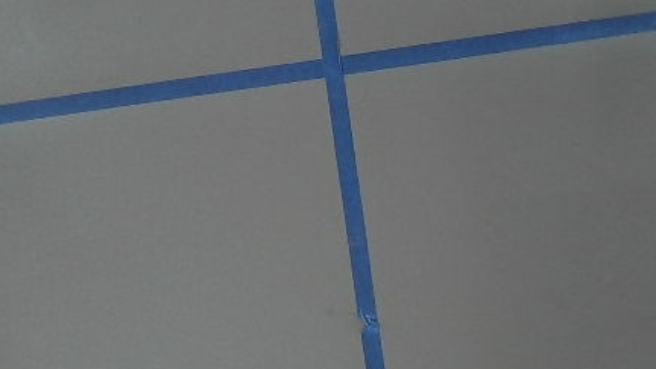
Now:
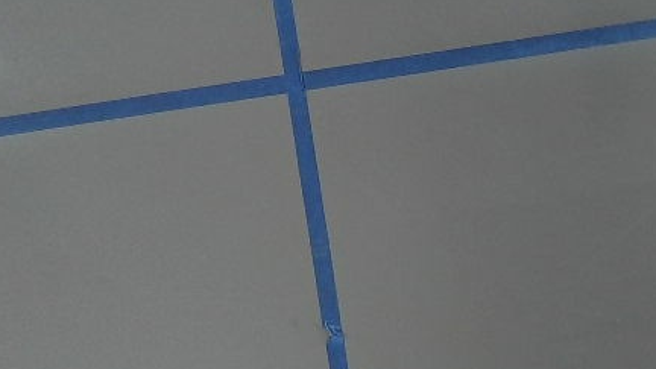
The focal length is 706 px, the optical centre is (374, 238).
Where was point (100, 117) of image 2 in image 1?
[136, 101]
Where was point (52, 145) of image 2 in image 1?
[88, 128]
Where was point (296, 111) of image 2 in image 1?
[334, 96]
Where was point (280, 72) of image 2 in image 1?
[318, 56]
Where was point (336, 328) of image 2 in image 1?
[371, 318]
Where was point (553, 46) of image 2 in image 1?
[598, 31]
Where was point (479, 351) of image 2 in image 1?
[516, 343]
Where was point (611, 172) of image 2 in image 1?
[655, 162]
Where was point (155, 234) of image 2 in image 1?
[190, 220]
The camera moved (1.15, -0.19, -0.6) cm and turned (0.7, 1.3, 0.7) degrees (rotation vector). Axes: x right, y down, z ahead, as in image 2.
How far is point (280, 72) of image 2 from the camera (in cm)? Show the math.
Same point in image 1: (318, 56)
Lens distortion: small
With the camera's turn undone = (318, 56) rotated by (-0.7, -1.3, -0.7) degrees = (300, 66)
Disparity in x = 300 - 280 = 20 px
Pixels from centre = 300 - 374 = -74 px
Depth = (focal length · move right - pixels from centre · move ahead) / disparity = (706 · 1.15 - (-74) · (-0.6)) / 20 = (811.9 - 44.4) / 20 = 767.5 / 20 = 38.4 cm
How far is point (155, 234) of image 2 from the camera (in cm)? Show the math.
Same point in image 1: (190, 220)
Lens distortion: small
With the camera's turn undone = (190, 220) rotated by (-0.7, -1.3, -0.7) degrees = (173, 231)
Disparity in x = 173 - 155 = 18 px
Pixels from centre = 173 - 374 = -201 px
Depth = (focal length · move right - pixels from centre · move ahead) / disparity = (706 · 1.15 - (-201) · (-0.6)) / 18 = (811.9 - 120.6) / 18 = 691.3 / 18 = 38.4 cm
